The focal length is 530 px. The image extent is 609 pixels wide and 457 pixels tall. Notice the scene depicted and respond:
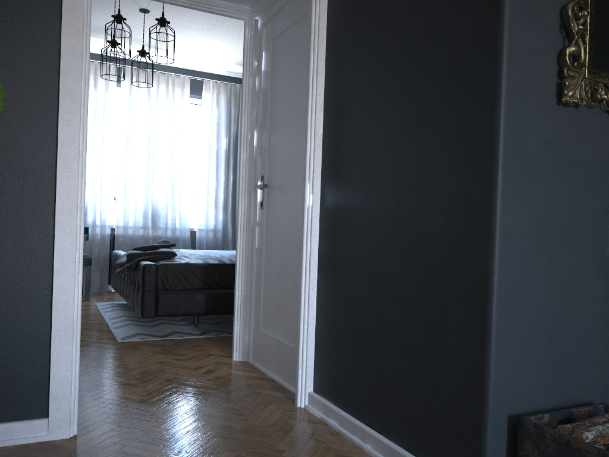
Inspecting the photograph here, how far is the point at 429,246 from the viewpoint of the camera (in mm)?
1785

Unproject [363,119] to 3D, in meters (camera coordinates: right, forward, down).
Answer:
(0.24, 2.18, -0.49)

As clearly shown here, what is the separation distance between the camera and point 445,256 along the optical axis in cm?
171

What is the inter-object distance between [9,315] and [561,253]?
1959 mm

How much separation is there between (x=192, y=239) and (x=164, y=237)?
52cm

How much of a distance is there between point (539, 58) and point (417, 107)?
1.38ft

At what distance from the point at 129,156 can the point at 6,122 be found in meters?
4.65

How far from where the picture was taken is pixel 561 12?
5.33 ft

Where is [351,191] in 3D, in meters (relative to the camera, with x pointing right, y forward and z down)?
(0.20, 2.26, -0.19)

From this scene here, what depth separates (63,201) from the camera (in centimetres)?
202

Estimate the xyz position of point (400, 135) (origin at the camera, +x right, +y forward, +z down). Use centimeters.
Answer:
(36, 195, -38)

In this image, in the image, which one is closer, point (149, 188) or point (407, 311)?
point (407, 311)

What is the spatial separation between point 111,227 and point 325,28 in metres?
4.76

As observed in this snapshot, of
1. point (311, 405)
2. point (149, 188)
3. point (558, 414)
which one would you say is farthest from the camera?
point (149, 188)

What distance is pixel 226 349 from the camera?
366 centimetres

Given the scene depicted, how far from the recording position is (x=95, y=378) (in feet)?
9.41

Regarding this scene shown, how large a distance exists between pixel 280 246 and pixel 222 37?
3.85 metres

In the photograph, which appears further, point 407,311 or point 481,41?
point 407,311

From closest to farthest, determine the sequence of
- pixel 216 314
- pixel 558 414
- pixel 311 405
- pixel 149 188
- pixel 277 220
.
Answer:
pixel 558 414 < pixel 311 405 < pixel 277 220 < pixel 216 314 < pixel 149 188

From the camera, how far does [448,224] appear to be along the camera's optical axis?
1.71 meters

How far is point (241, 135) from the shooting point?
11.0 ft

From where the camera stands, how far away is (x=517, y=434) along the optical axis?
5.19 feet

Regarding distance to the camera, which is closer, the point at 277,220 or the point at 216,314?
the point at 277,220
